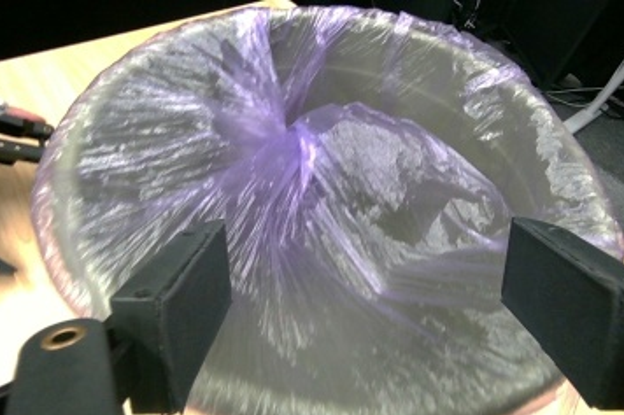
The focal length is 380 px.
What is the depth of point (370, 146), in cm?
17.9
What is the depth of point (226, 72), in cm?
18.2
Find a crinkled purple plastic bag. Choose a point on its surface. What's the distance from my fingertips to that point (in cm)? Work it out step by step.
Where the fingertips would meet: at (362, 232), depth ≈ 11.2 cm
Crinkled purple plastic bag: at (330, 202), depth ≈ 16.4 cm
Ahead = object depth - fingertip depth = 16.4 - 11.2 = 5.2 cm
Right of the fingertips ≈ -1.0 cm
Down from the fingertips ≈ -1.0 cm
Straight-line distance = √(ahead² + right² + down²) = √(5.2² + (-1.0)² + (-1.0)²) = 5.4 cm
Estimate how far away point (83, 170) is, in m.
0.126
